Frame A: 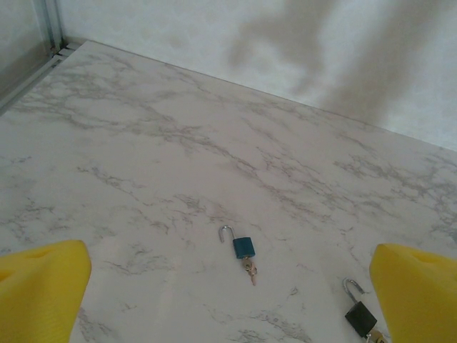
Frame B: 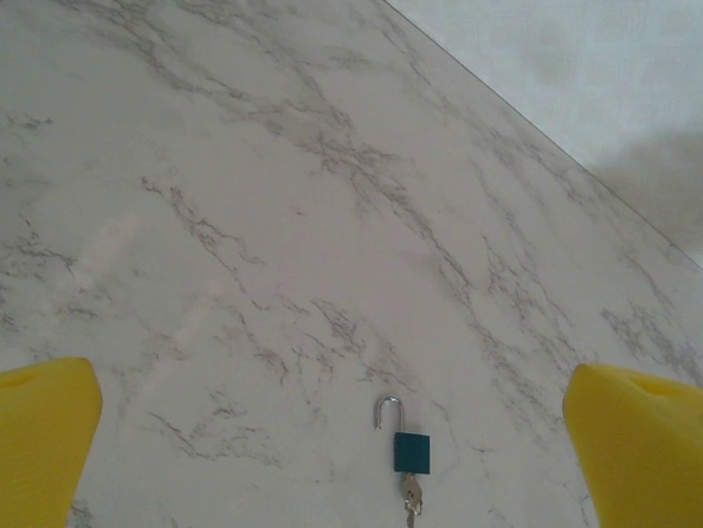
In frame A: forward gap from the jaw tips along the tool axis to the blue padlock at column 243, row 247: 19.9 centimeters.
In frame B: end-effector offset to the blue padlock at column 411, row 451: Right by 5.2 centimeters, down by 19.9 centimeters, forward by 13.0 centimeters.
